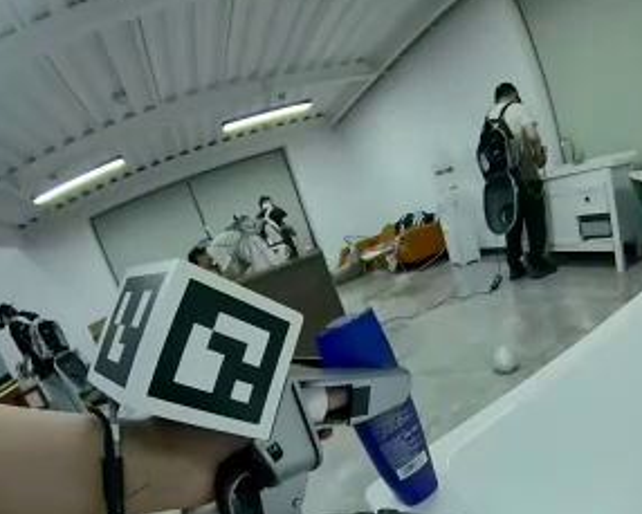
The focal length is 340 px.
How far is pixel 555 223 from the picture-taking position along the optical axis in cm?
232.9

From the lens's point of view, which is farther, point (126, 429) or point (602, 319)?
point (602, 319)

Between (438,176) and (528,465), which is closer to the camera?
(528,465)

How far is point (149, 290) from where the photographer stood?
0.143 meters

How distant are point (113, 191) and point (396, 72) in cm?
432.9

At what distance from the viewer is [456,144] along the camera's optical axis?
376.4 cm

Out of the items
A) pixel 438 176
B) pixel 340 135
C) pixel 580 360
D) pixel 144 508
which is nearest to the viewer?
pixel 144 508

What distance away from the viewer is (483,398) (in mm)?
1178

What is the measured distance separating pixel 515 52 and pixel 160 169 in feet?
15.873

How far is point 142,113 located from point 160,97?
0.994 feet

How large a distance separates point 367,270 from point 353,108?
2.621 m

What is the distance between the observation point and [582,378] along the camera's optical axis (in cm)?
32.3

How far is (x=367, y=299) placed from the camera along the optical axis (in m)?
3.544

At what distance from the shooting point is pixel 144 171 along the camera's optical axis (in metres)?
5.214

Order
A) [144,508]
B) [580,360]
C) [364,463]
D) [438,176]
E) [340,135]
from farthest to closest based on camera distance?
[340,135], [438,176], [364,463], [580,360], [144,508]

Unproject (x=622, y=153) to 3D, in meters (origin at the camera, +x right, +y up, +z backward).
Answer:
(2.271, 0.964, -2.110)

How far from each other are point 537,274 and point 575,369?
7.904 ft

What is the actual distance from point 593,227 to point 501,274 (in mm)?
891

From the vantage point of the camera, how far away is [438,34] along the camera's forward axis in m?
3.486

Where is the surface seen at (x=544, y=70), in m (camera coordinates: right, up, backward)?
(1.840, 1.752, -2.581)

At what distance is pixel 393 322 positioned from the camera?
2.543 m

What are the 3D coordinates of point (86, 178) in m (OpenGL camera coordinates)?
(-2.701, 1.009, -3.786)

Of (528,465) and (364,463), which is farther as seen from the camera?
(364,463)
